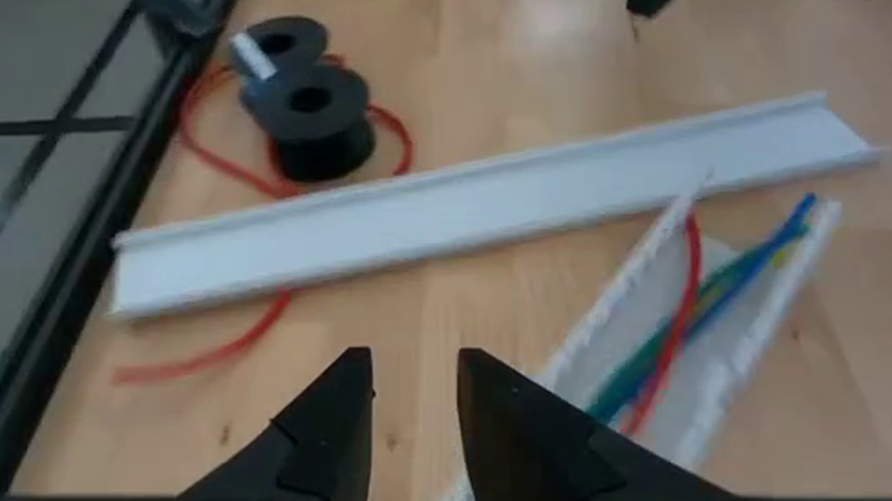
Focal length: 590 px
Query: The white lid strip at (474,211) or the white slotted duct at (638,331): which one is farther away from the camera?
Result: The white lid strip.
